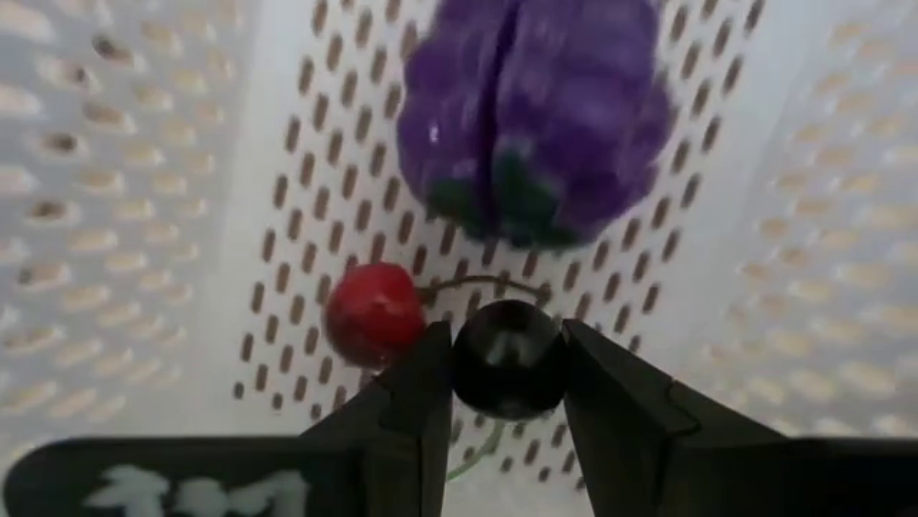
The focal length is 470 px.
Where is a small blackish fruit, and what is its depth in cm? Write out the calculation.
Location: (505, 356)
Opposite edges: (509, 299), (509, 420)
Size in pixels = 420 − 299 = 121 px
Actual size ≈ 2.5 cm
Distance from the camera = focal length × actual size / size in pixels = 470 × 2.5 / 121 = 9.7 cm
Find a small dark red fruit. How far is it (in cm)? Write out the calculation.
Location: (375, 315)
Opposite edges: (335, 345), (412, 281)
Size in pixels = √((412 − 335)² + (345 − 281)²) = 100 px
Actual size ≈ 2.4 cm
Distance from the camera = focal length × actual size / size in pixels = 470 × 2.4 / 100 = 11.3 cm
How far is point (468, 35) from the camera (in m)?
0.080
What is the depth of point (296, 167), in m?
0.122
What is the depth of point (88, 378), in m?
0.108
